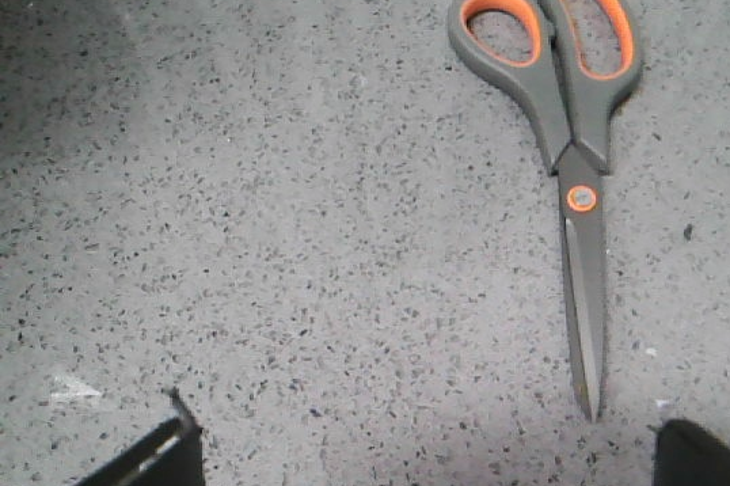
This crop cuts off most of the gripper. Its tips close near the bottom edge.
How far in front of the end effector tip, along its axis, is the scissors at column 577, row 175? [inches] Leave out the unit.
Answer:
6
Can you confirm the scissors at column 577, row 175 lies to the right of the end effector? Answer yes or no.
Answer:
Yes
